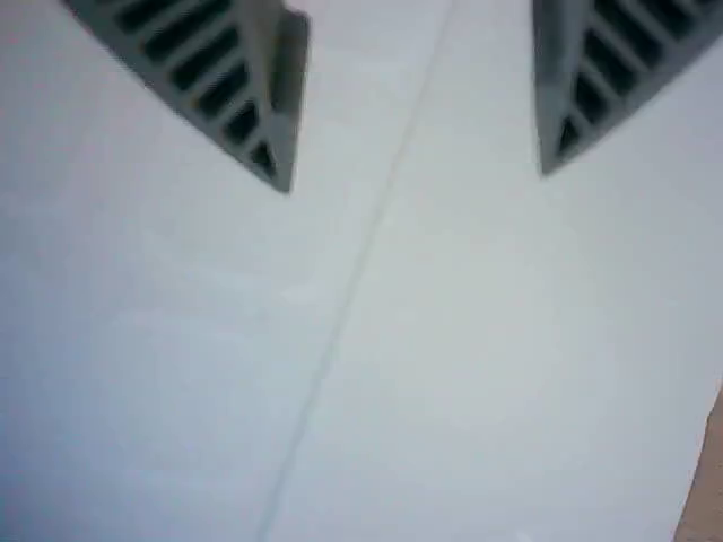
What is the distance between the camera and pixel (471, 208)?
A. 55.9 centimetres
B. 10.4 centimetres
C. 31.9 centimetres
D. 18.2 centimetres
C
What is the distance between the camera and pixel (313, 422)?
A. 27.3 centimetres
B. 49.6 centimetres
A
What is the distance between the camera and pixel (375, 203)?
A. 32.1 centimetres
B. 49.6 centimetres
A
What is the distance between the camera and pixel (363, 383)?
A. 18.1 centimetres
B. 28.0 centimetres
B
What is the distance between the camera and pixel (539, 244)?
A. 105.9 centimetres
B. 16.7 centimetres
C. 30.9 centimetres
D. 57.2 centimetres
C
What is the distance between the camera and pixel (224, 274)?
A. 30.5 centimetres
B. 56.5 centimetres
A
